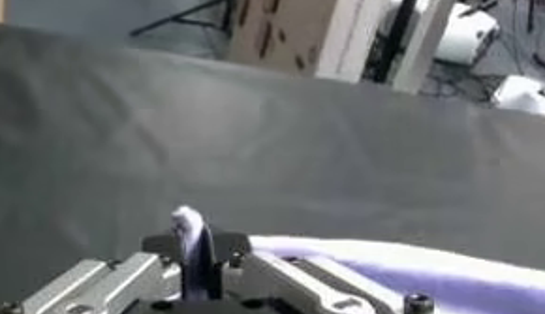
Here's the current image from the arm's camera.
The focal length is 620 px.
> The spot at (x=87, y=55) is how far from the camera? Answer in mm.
roughly 526 millimeters
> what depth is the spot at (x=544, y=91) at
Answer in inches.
roughly 87.1 inches
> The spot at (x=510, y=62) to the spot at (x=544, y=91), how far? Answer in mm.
roughly 1111 millimeters
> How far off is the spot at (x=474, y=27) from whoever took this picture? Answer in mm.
roughly 2974 millimeters
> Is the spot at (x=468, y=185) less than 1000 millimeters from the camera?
yep
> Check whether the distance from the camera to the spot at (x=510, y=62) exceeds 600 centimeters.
nope
